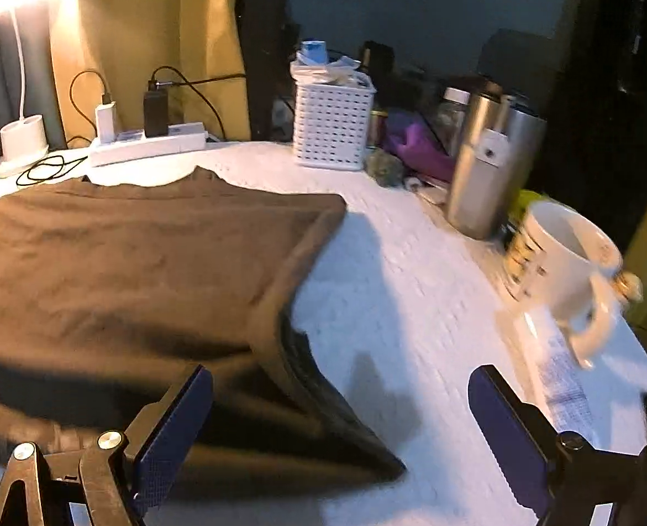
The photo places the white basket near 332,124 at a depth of 41 centimetres.
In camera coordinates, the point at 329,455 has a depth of 15 centimetres.
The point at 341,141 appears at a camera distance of 43 centimetres.
